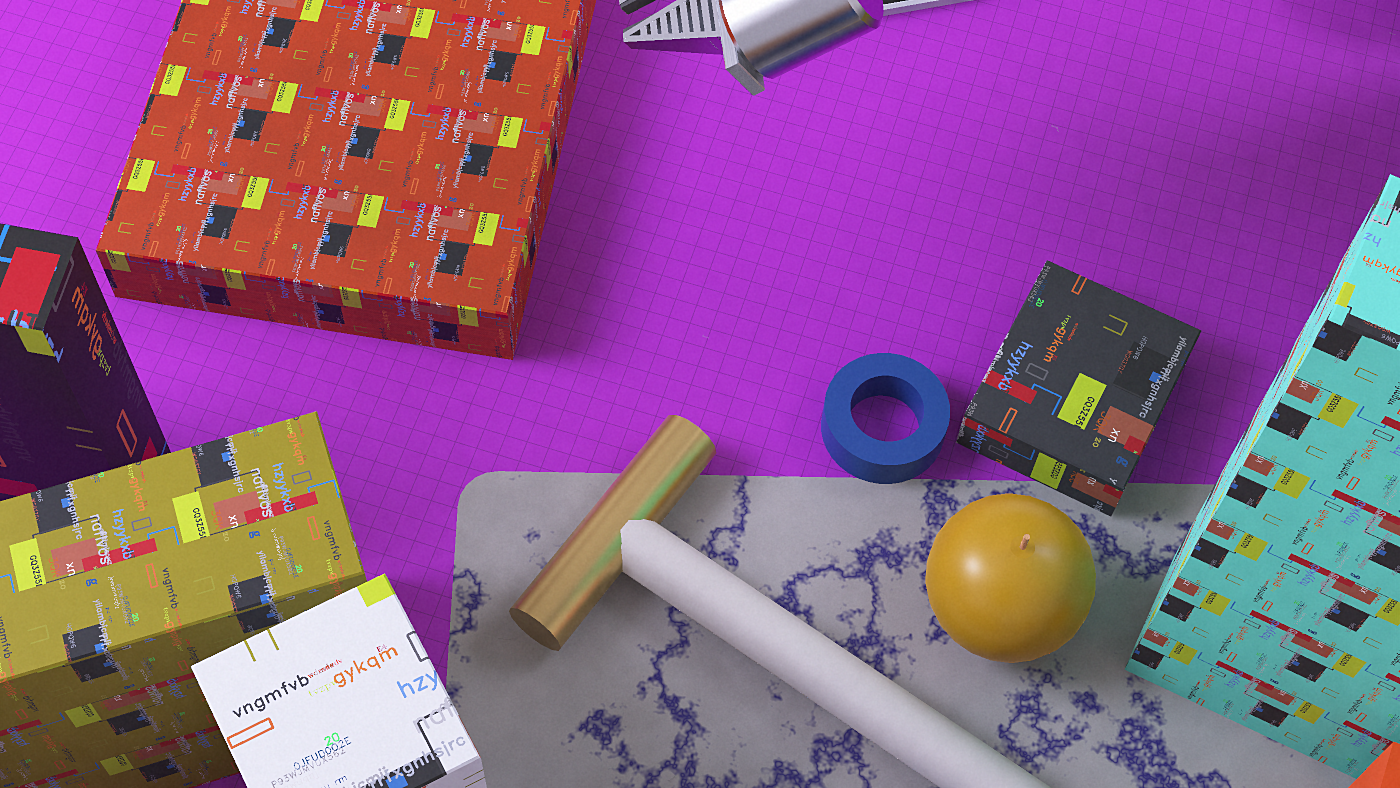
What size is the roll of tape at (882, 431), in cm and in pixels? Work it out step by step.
Physical span: about 5.9 cm
Edges: (872, 482), (898, 354)
Span in the image = sqrt((898 - 872)^2 + (482 - 354)^2) = 131 px
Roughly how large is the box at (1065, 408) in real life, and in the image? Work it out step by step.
Physical span: about 9.2 cm
Edges: (1031, 478), (1121, 294)
Span in the image = sqrt((1121 - 1031)^2 + (478 - 294)^2) = 205 px
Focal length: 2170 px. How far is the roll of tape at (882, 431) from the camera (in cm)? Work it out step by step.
Depth = focal length * physical span / span in the image = 2170 * 5.9 / 131 = 97.7 cm
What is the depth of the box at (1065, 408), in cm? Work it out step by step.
Depth = focal length * physical span / span in the image = 2170 * 9.2 / 205 = 97.4 cm
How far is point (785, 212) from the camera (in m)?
1.002
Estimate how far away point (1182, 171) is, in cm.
101.9
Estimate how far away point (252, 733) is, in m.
0.681
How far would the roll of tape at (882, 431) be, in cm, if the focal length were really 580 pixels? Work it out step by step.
Depth = focal length * physical span / span in the image = 580 * 5.9 / 131 = 26.1 cm
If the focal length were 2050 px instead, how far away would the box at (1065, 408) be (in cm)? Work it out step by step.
Depth = focal length * physical span / span in the image = 2050 * 9.2 / 205 = 92.0 cm
